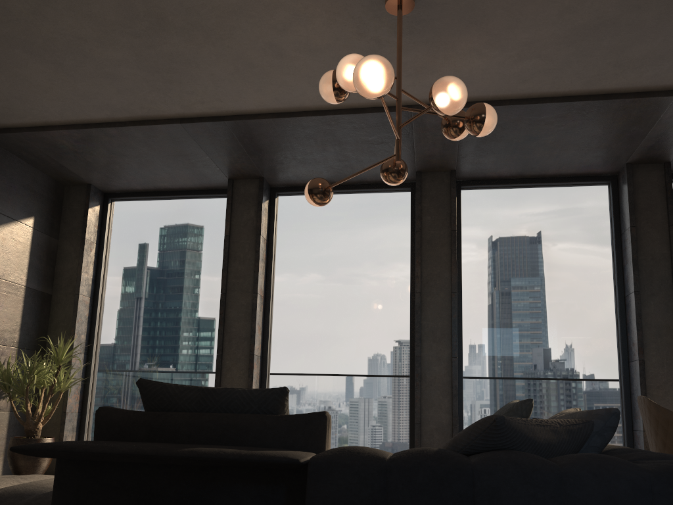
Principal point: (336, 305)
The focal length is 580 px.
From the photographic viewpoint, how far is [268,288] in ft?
19.5

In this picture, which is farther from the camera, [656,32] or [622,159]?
[622,159]

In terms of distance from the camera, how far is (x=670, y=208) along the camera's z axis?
5193 millimetres

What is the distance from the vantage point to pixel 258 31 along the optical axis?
3.69 m

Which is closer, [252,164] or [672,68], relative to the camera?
[672,68]

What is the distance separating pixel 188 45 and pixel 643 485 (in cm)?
370

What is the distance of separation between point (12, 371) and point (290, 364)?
8.64ft

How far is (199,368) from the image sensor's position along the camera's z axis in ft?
19.5

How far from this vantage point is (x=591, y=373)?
5332 mm

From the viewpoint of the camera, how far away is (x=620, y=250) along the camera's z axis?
17.9 feet

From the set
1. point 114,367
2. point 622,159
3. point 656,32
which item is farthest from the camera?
point 114,367

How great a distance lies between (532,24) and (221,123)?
250 centimetres

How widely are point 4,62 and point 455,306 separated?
13.3ft

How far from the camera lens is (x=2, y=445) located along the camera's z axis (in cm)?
538

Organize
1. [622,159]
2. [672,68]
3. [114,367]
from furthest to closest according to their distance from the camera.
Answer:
[114,367] → [622,159] → [672,68]

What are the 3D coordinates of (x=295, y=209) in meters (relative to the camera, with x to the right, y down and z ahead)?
(-0.43, -1.01, 6.10)

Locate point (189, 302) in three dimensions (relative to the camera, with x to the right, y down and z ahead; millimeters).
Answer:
(-1544, -38, 6101)

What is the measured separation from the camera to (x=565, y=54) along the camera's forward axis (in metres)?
3.84

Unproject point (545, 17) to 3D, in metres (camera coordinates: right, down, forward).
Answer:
(1.26, -1.73, 3.49)

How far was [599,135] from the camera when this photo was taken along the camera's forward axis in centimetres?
481

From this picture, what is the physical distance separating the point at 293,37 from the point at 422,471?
3175mm

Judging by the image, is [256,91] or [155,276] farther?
[155,276]

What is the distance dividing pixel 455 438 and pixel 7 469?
521cm
